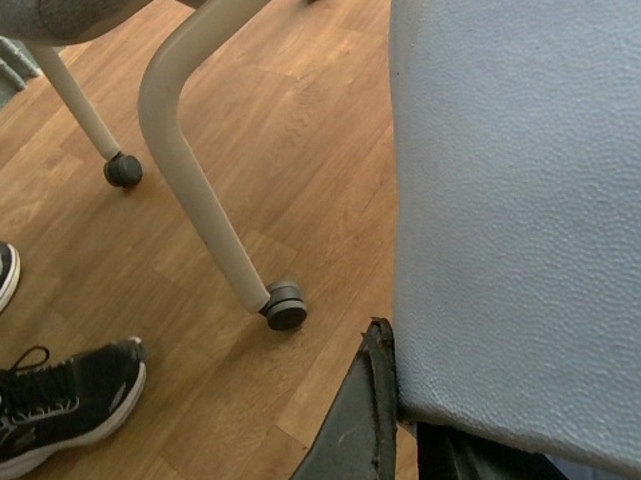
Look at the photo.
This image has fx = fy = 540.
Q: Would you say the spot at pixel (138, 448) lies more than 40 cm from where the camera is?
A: yes
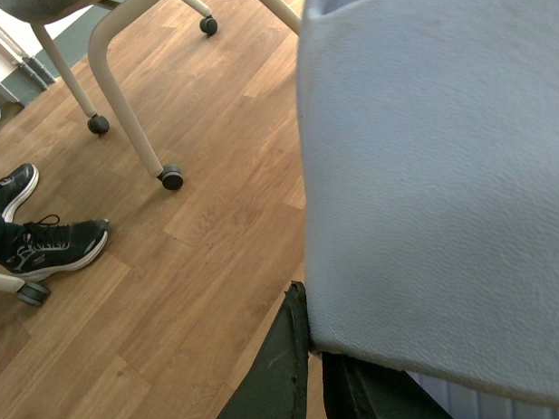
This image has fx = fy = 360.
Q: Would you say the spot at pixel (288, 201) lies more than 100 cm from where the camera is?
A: no
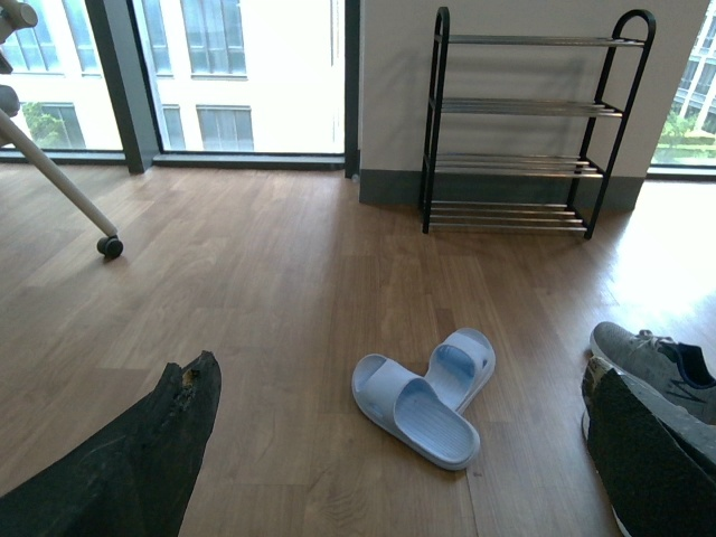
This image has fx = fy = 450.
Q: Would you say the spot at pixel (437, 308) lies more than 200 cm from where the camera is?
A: no
